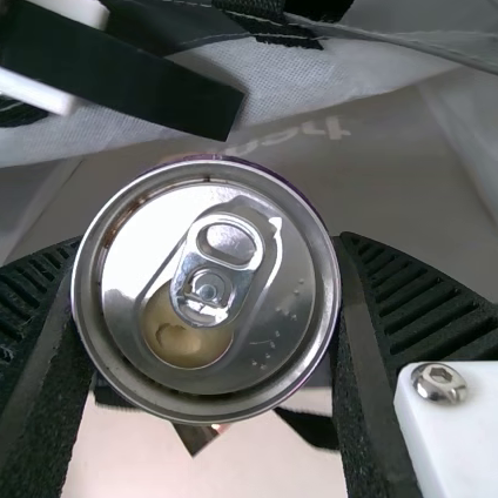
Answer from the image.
Operator: Find the true width of the tin. Use centimetres.
Robot: 5.3
Operator: How far is the tin from where the picture was taken? Use centimetres.
Robot: 9.1
